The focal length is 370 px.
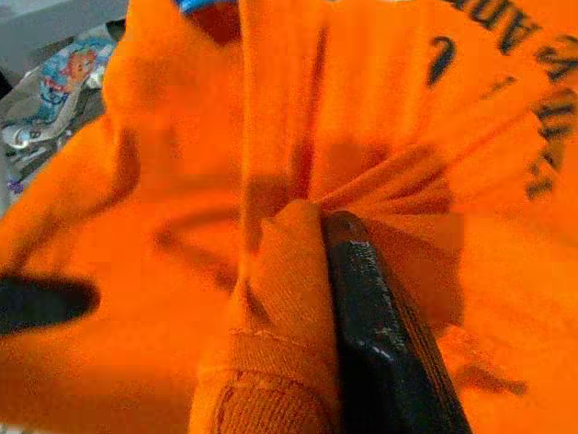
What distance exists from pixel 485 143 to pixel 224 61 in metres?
0.08

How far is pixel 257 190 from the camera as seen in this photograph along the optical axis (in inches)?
4.33

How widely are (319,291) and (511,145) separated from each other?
8.3cm

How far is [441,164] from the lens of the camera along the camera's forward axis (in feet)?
0.37

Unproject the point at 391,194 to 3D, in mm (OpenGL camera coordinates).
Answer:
(32, 7, -117)

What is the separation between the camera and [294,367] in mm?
55

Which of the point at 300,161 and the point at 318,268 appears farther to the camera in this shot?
the point at 300,161

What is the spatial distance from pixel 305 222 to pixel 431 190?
0.05m

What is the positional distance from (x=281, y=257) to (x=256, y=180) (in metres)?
0.04

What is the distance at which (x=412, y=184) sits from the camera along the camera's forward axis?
0.12 meters

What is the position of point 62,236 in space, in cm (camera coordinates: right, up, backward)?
(-7.2, -0.6, -11.7)

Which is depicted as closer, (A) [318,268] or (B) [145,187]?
(A) [318,268]

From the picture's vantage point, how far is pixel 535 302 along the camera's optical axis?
0.09 m

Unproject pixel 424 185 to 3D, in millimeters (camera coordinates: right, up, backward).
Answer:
(42, 10, -114)

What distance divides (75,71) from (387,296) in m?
0.66

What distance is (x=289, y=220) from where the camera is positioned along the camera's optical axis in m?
0.08

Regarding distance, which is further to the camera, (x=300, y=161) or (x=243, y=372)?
(x=300, y=161)

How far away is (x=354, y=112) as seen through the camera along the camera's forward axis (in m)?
0.11

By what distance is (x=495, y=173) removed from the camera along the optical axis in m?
0.11

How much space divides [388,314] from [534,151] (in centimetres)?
8.0

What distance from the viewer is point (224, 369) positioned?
0.06 metres
